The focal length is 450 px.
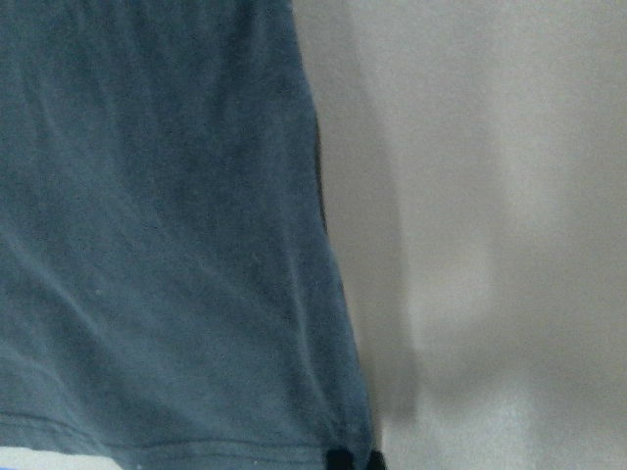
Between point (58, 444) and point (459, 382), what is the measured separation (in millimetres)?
178

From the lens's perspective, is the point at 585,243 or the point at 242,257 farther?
the point at 242,257

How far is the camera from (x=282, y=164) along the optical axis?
132 millimetres

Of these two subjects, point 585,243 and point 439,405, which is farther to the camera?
point 439,405

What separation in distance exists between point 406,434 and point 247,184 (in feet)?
0.31

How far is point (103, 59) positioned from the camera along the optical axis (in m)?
0.14

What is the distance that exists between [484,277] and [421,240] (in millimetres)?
20

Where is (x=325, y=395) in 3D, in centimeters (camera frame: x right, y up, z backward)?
(0.4, -5.2, -14.7)

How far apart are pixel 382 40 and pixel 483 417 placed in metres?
0.11

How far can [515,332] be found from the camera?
0.13 m

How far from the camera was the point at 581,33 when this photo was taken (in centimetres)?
10.4

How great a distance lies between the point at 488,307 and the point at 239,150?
85 millimetres

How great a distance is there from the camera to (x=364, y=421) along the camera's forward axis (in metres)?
0.14

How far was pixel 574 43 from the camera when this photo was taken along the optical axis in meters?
0.10

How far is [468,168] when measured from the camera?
11.9 cm

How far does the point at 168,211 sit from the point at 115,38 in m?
0.05

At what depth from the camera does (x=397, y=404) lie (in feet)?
0.48

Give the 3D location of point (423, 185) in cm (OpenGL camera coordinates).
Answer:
(3.0, 1.3, -12.4)

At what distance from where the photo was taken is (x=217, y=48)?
12.7 cm

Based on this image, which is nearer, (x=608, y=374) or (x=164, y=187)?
(x=608, y=374)

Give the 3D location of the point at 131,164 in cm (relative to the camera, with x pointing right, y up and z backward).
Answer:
(-5.9, 2.2, -14.6)
